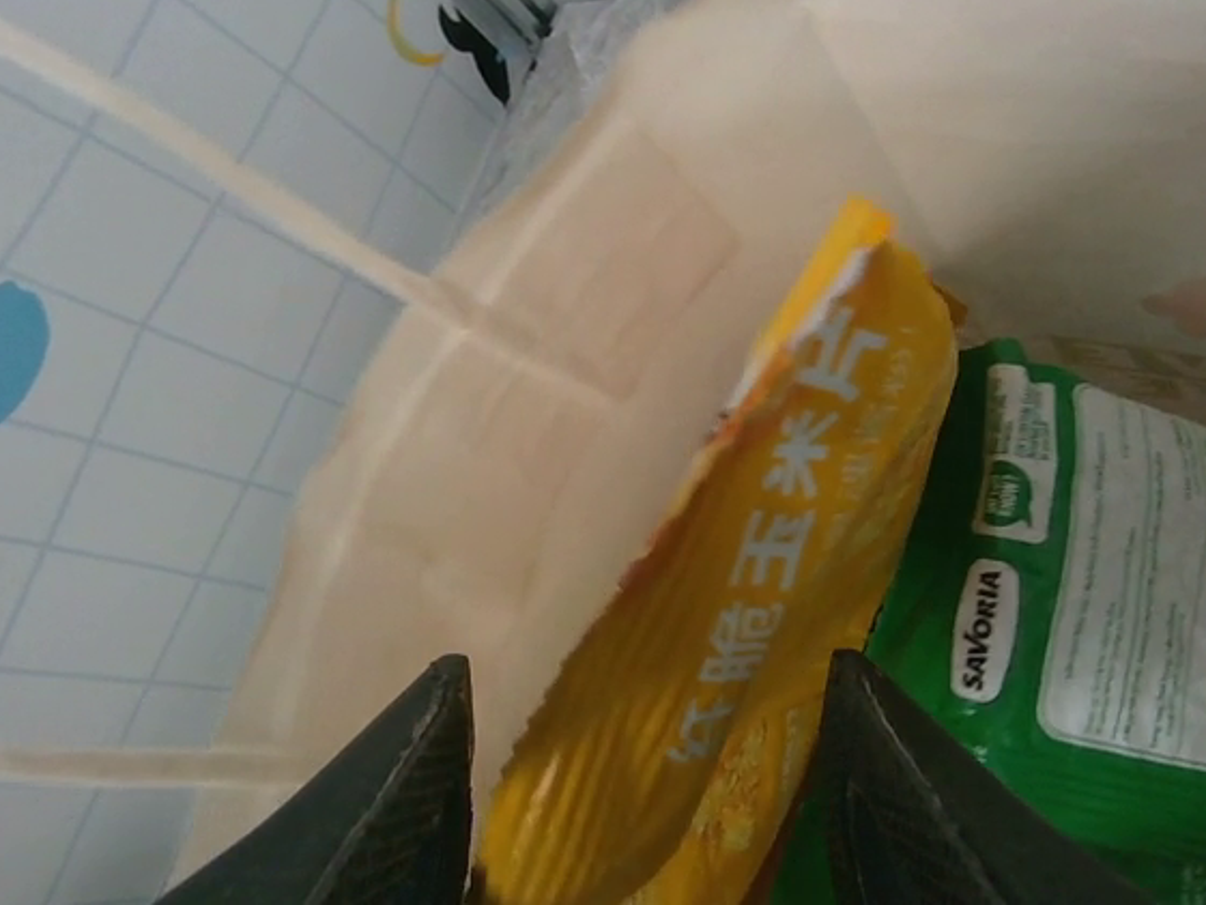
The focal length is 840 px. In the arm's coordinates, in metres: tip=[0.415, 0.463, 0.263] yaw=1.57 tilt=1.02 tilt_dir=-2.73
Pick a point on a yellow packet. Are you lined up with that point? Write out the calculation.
Yellow packet: at (654, 774)
Going straight down, the gripper lands at: (649, 697)
Gap right in the picture ~ 0.000 m
Gap up in the picture ~ -0.008 m
Picture right, in the arm's axes = (cos(yaw), sin(yaw)) = (cos(1.57), sin(1.57)) = (0.001, 1.000)
Picture up, in the arm's axes = (-sin(yaw), cos(yaw)) = (-1.000, 0.001)
Move = gap right * picture right + gap up * picture up = 0.000 * (0.001, 1.000) + (-0.008) * (-1.000, 0.001) = (0.008, 0.000) m
Goal = tip + move = (0.415, 0.463) + (0.008, 0.000) = (0.423, 0.463) m
Distance to move = sqrt(0.008**2 + 0.000**2) = 0.008 m
Lined up (within 0.02 m)? 0.008 < 0.02, so yes
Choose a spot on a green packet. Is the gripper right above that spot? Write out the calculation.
Green packet: at (1099, 609)
Going straight down, the gripper lands at: (649, 697)
Gap right in the picture ~ 0.041 m
Gap up in the picture ~ 0.017 m
Picture right, in the arm's axes = (cos(yaw), sin(yaw)) = (cos(1.57), sin(1.57)) = (0.001, 1.000)
Picture up, in the arm's axes = (-sin(yaw), cos(yaw)) = (-1.000, 0.001)
Move = gap right * picture right + gap up * picture up = 0.041 * (0.001, 1.000) + 0.017 * (-1.000, 0.001) = (-0.017, 0.041) m
Goal = tip + move = (0.415, 0.463) + (-0.017, 0.041) = (0.398, 0.504) m
Distance to move = sqrt((-0.017)**2 + 0.041**2) = 0.044 m
Lined up (within 0.02 m)? 0.044 >= 0.02, so no
